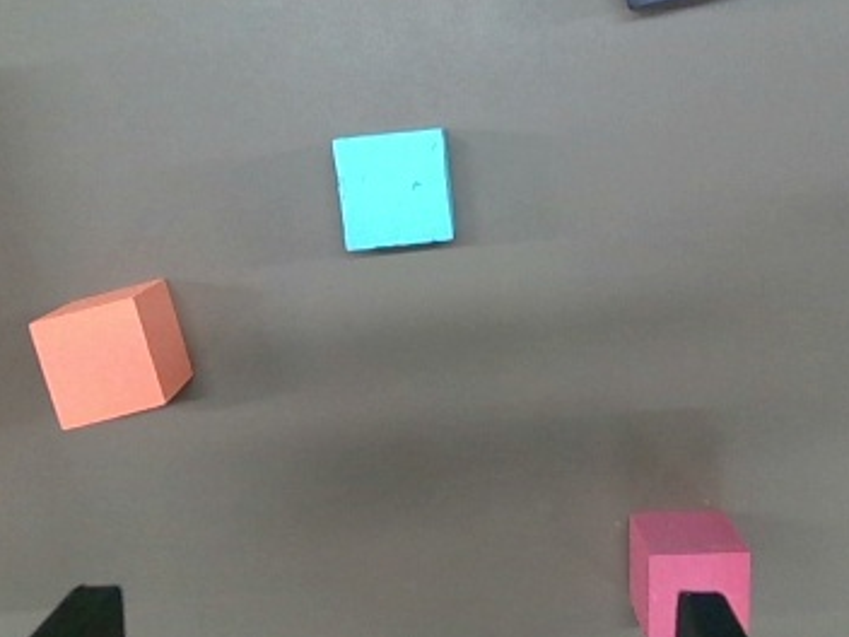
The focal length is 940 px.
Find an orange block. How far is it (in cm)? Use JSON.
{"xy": [109, 351], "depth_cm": 50.3}
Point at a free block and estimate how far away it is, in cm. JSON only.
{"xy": [693, 548], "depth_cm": 53.9}
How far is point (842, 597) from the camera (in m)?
0.600
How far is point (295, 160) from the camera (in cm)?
55.0
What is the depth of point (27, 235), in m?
0.554
